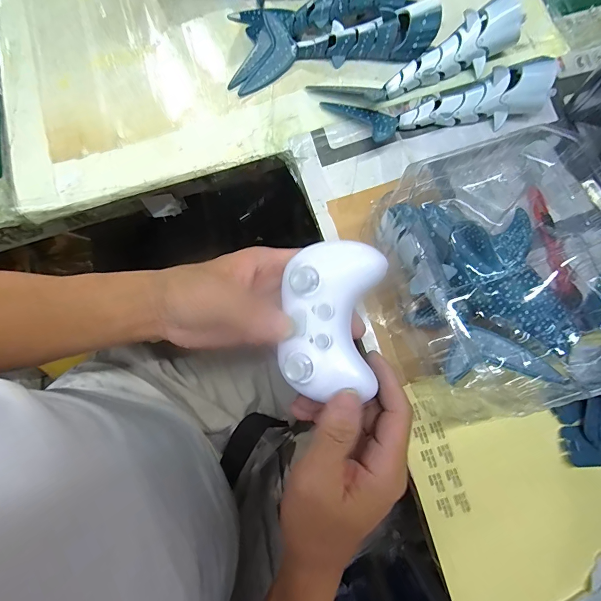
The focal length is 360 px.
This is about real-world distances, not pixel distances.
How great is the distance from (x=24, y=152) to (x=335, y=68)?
344mm

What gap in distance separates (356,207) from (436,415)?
0.212m

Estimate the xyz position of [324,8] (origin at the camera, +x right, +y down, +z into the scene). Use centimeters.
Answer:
(2.5, -30.6, 37.3)

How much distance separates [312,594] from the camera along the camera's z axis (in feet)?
0.761

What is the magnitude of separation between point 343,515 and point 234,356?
29.3 cm

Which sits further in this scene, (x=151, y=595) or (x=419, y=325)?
(x=419, y=325)

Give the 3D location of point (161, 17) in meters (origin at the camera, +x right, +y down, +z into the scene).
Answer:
(-0.161, -0.329, 0.414)

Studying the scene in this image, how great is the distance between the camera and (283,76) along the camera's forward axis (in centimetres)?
38.5

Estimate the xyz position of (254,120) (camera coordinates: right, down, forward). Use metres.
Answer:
(-0.049, -0.191, 0.377)

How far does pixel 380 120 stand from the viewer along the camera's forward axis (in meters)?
0.360

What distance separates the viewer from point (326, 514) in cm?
22.2

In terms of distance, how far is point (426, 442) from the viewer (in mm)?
312

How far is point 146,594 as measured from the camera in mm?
198

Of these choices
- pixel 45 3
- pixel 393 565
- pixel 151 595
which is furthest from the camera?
pixel 393 565

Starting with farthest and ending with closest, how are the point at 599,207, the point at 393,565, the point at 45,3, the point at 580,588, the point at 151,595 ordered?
the point at 393,565
the point at 45,3
the point at 599,207
the point at 580,588
the point at 151,595

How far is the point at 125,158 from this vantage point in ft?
1.216

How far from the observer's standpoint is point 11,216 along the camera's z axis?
0.367 metres

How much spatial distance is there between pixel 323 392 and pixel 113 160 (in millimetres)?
324

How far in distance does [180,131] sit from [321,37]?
0.588 feet

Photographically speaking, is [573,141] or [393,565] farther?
[393,565]

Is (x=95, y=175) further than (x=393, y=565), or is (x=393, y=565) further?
(x=393, y=565)

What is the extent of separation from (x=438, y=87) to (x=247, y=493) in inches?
19.56

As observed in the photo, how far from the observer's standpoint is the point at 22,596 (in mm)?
147
